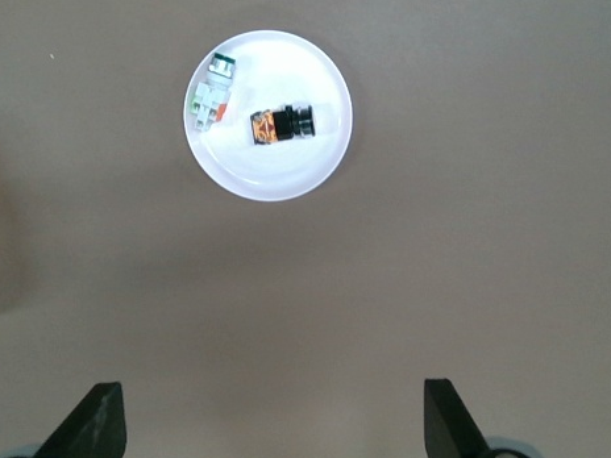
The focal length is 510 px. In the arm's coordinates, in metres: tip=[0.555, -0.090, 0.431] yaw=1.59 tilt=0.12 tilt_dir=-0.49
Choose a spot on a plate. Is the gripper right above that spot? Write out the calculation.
Plate: at (279, 169)
Where the gripper would land: (316, 175)
Offset right in the picture ≈ -0.042 m
Offset up in the picture ≈ 0.006 m
Picture right, in the arm's axes = (cos(yaw), sin(yaw)) = (cos(1.59), sin(1.59)) = (-0.019, 1.000)
Picture up, in the arm's axes = (-sin(yaw), cos(yaw)) = (-1.000, -0.019)
Move = offset right × picture right + offset up × picture up = -0.042 × (-0.019, 1.000) + 0.006 × (-1.000, -0.019) = (-0.005, -0.042) m
Goal = tip + move = (0.555, -0.090) + (-0.005, -0.042) = (0.550, -0.132) m
Distance to move = √((-0.005)² + (-0.042)²) = 0.042 m
Lined up (within 0.02 m)? 0.042 ≥ 0.02, so no
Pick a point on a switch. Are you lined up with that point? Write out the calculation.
Switch: at (282, 125)
Where the gripper would land: (316, 175)
Offset right in the picture ≈ -0.035 m
Offset up in the picture ≈ 0.057 m
Picture right, in the arm's axes = (cos(yaw), sin(yaw)) = (cos(1.59), sin(1.59)) = (-0.019, 1.000)
Picture up, in the arm's axes = (-sin(yaw), cos(yaw)) = (-1.000, -0.019)
Move = offset right × picture right + offset up × picture up = -0.035 × (-0.019, 1.000) + 0.057 × (-1.000, -0.019) = (-0.056, -0.036) m
Goal = tip + move = (0.555, -0.090) + (-0.056, -0.036) = (0.499, -0.126) m
Distance to move = √((-0.056)² + (-0.036)²) = 0.067 m
Lined up (within 0.02 m)? 0.067 ≥ 0.02, so no
